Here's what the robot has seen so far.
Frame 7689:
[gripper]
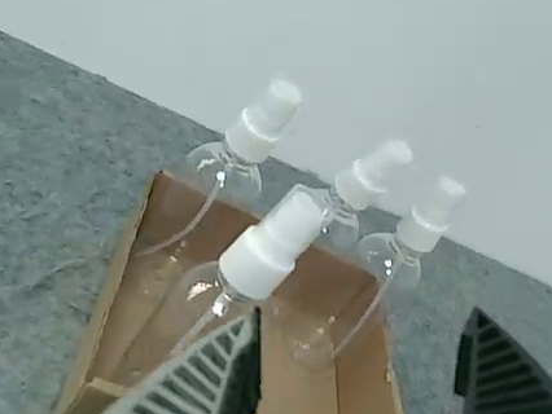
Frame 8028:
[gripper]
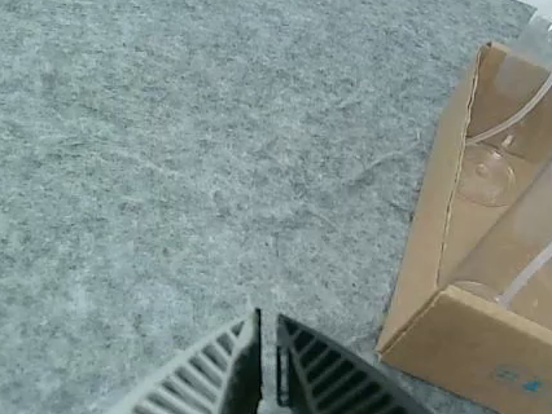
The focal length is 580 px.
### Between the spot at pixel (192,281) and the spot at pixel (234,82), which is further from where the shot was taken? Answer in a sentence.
The spot at pixel (234,82) is the more distant one.

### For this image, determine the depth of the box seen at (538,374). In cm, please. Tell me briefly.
18.4 cm, roughly.

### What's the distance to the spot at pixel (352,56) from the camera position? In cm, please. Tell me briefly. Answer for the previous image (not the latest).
Maybe 49.7 cm.

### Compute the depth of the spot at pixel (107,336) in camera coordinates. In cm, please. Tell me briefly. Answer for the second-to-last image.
Estimated at 30.5 cm.

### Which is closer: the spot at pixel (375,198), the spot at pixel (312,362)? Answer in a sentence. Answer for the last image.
The spot at pixel (312,362) is nearer the lens.

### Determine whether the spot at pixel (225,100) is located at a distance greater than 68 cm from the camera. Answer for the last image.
No

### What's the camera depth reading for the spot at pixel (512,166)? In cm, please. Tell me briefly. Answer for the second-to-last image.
About 58.4 cm.

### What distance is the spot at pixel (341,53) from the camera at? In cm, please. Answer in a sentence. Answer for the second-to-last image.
It's about 49.5 cm away.

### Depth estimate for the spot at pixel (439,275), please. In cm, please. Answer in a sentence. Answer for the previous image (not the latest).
Its depth is about 54.7 cm.

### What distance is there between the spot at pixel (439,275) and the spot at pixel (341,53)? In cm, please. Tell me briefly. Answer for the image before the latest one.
approx 22.5 cm

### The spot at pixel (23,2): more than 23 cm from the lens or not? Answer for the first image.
Yes

